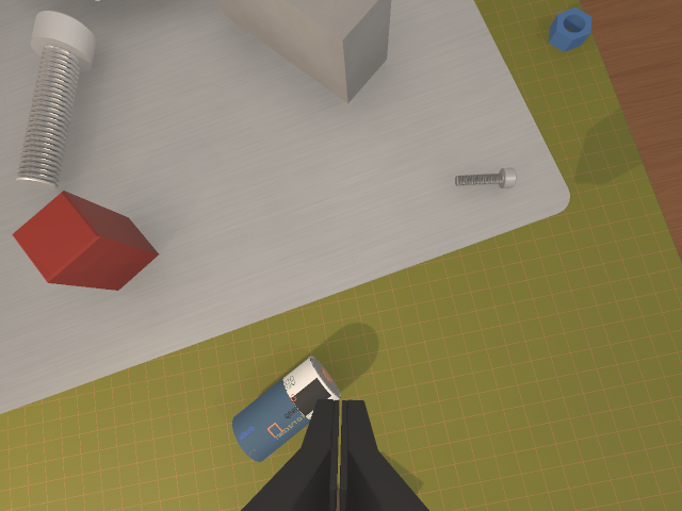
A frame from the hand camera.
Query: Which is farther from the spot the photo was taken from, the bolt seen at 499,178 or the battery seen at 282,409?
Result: Probably the bolt.
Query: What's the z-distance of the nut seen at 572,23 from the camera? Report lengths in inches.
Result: Estimated at 8.7 inches.
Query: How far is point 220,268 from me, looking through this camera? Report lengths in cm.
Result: Looks like 21.4 centimetres.
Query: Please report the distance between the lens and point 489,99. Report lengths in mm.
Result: It's 220 millimetres away.
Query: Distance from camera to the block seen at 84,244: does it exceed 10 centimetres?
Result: Yes.
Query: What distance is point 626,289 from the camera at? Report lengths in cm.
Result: It's 19.6 centimetres away.
